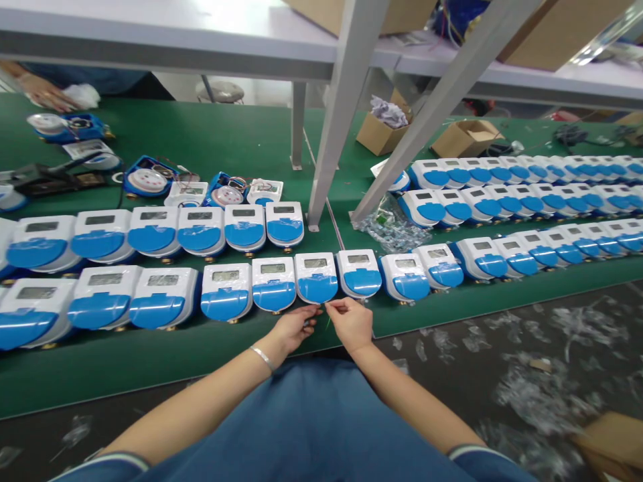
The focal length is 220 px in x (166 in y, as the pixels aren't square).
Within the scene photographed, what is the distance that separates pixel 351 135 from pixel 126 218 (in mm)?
846

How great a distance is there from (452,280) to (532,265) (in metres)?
0.27

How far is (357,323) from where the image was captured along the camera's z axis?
0.38 meters

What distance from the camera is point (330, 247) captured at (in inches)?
24.79

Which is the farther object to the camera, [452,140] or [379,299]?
[452,140]

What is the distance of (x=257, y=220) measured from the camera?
0.52 meters

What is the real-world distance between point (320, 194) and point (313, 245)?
9.29 inches

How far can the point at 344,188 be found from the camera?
752 mm

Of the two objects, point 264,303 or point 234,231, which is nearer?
point 264,303

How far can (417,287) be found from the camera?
0.49 meters

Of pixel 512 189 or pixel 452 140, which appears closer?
pixel 512 189

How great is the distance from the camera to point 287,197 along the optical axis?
0.70 metres

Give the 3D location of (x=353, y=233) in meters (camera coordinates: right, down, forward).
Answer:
(0.099, -0.030, 0.661)

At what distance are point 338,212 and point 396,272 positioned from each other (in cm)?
32.0

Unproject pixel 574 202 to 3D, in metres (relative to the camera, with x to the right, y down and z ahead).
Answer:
(0.910, -0.186, 0.744)

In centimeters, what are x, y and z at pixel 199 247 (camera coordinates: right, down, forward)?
(-27.0, 1.9, 48.8)

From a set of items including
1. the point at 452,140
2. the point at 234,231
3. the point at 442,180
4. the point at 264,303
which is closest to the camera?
the point at 264,303

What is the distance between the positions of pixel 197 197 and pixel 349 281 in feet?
1.74

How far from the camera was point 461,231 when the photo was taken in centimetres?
74.9

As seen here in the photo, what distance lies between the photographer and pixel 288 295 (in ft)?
1.47

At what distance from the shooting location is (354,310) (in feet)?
1.28

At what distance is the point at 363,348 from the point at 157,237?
19.85 inches

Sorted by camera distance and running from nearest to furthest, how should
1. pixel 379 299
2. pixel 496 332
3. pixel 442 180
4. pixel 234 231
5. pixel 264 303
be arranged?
pixel 264 303 → pixel 234 231 → pixel 379 299 → pixel 442 180 → pixel 496 332
